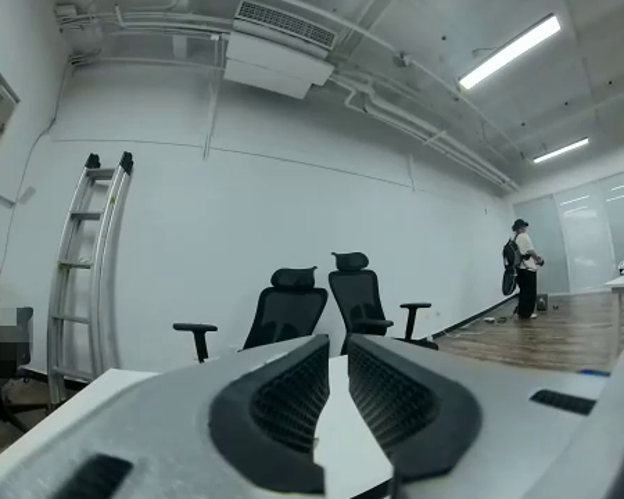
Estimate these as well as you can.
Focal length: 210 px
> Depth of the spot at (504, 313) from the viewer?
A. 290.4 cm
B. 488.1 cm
A. 290.4 cm
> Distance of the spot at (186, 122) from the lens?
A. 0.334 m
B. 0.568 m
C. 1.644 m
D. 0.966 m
C. 1.644 m
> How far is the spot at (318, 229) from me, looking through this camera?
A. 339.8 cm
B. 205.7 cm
B. 205.7 cm
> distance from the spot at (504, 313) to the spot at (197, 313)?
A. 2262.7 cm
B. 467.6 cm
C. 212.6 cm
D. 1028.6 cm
B. 467.6 cm
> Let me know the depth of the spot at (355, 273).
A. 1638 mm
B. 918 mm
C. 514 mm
A. 1638 mm
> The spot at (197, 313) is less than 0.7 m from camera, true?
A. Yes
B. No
B. No
